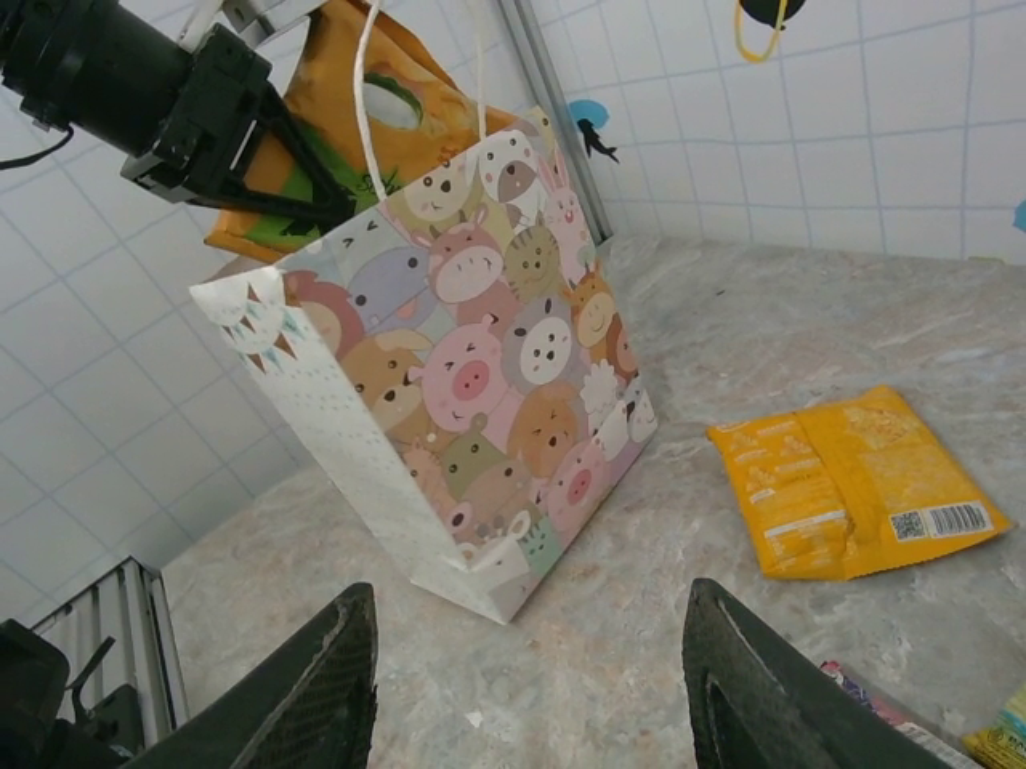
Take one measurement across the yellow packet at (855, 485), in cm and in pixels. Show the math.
True size ≈ 12.6 cm
Opposite edges: (743, 513), (953, 461)
Size in the image = √((953 − 743)² + (513 − 461)²) = 216 px
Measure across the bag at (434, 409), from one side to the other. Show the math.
True size ≈ 22.6 cm
Opposite edges: (324, 467), (617, 315)
Size in the image = √((617 − 324)² + (467 − 315)²) = 330 px
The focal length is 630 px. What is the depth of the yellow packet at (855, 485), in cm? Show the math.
Distance from the camera = focal length × true size ÷ size in the image = 630 × 12.6 ÷ 216 = 36.8 cm
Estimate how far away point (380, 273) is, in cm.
30.6
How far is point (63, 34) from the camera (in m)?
0.251
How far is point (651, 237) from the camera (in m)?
0.830
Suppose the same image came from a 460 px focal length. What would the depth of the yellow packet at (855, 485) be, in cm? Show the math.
Distance from the camera = focal length × true size ÷ size in the image = 460 × 12.6 ÷ 216 = 26.8 cm
